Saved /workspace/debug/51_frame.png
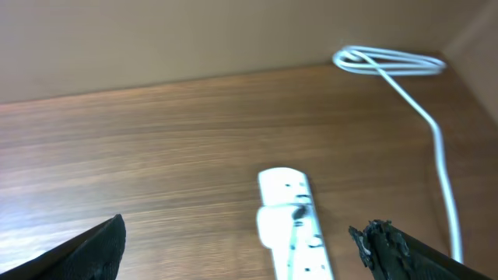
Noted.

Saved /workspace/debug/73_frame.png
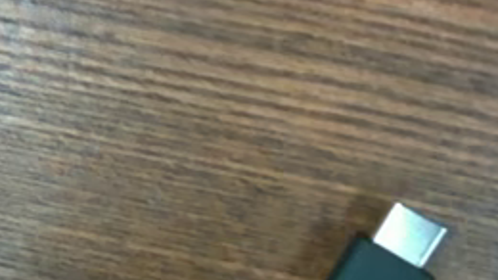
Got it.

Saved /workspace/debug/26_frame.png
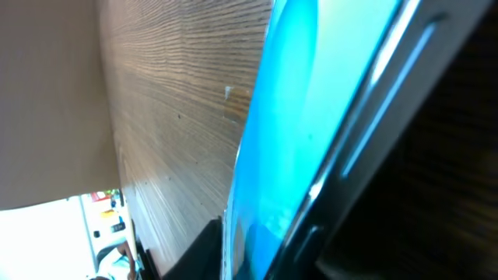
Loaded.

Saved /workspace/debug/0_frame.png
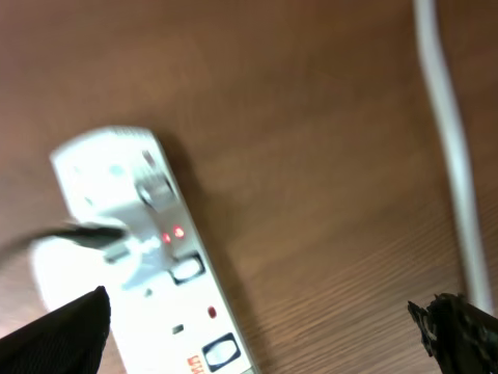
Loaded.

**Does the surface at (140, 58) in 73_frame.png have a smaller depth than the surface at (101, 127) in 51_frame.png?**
Yes

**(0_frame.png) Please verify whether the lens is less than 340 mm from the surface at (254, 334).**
Yes

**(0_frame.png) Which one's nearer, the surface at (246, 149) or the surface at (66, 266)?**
The surface at (66, 266)

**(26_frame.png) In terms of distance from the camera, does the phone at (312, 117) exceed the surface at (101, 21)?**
No

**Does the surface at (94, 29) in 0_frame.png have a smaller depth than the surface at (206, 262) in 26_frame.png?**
No

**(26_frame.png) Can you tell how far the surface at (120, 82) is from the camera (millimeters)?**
445 mm

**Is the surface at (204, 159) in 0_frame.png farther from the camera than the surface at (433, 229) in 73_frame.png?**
Yes

